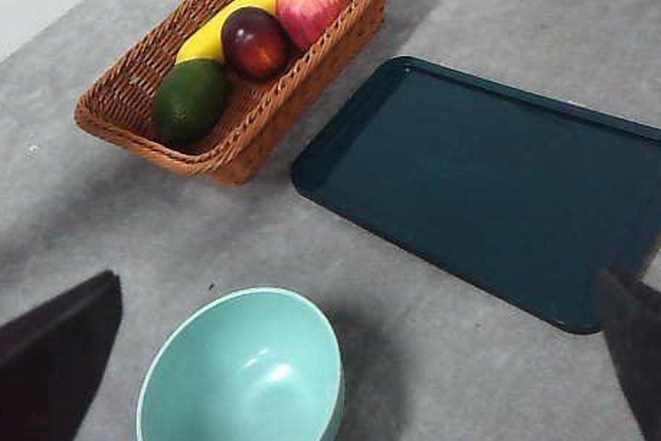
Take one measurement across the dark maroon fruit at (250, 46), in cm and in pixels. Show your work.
True span: about 6.0 cm
Endpoints: (226, 63), (281, 26)
Apparent span = sqrt((281 - 226)^2 + (63 - 26)^2) = 66 px
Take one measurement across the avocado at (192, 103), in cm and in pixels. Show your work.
True span: about 5.6 cm
Endpoints: (158, 86), (219, 117)
Apparent span = sqrt((219 - 158)^2 + (117 - 86)^2) = 68 px
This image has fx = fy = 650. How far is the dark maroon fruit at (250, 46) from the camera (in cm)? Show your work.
Depth = focal length * true span / apparent span = 650 * 6.0 / 66 = 59.1 cm
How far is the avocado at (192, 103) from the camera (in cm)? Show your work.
Depth = focal length * true span / apparent span = 650 * 5.6 / 68 = 53.5 cm
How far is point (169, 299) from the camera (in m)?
0.48
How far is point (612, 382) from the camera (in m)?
0.36
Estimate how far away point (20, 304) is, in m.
0.51
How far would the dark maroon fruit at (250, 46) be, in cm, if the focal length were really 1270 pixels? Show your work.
Depth = focal length * true span / apparent span = 1270 * 6.0 / 66 = 115.5 cm
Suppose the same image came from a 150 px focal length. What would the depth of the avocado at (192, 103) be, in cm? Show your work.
Depth = focal length * true span / apparent span = 150 * 5.6 / 68 = 12.4 cm
